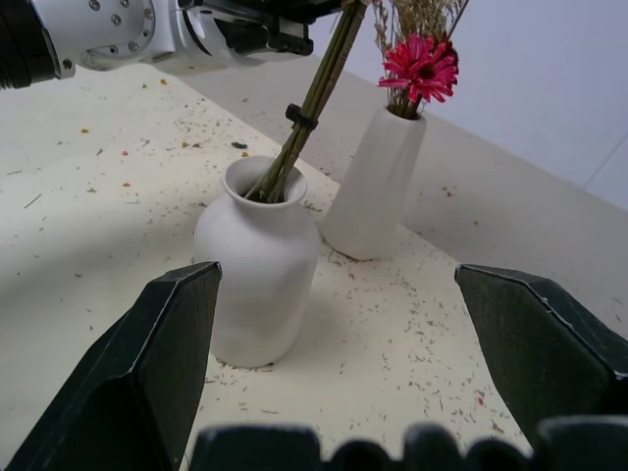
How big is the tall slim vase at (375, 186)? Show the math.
Actual span ≈ 14.0 cm
Opposite edges: (347, 255), (404, 119)
Span in pixels = √((404 − 347)² + (255 − 119)²) = 147 px
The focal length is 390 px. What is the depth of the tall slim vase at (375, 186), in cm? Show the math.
Depth = focal length × actual span ÷ span in pixels = 390 × 14.0 ÷ 147 = 37.1 cm
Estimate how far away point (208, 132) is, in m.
0.52
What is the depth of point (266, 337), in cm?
25.6
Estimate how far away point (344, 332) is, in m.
0.33
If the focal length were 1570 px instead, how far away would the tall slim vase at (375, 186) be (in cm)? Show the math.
Depth = focal length × actual span ÷ span in pixels = 1570 × 14.0 ÷ 147 = 149.5 cm
